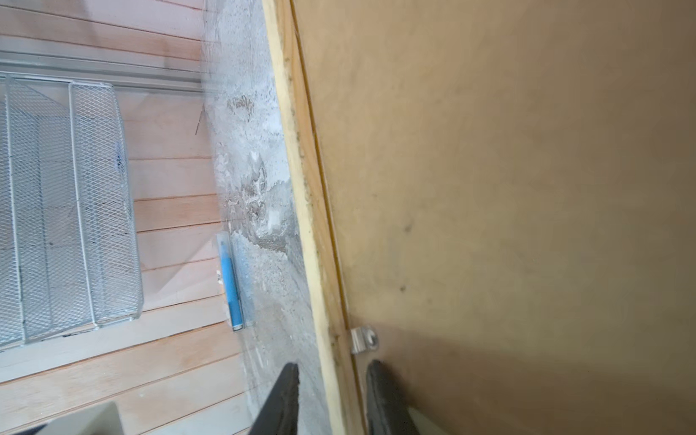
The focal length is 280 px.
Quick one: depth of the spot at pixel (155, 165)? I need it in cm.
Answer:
52.1
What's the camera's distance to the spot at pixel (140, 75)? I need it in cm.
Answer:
50.0
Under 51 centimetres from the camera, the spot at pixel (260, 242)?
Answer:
yes
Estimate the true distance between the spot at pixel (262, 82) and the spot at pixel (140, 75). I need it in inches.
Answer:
18.3
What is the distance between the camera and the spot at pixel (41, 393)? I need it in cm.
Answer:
41.3
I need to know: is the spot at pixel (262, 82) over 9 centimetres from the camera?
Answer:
yes
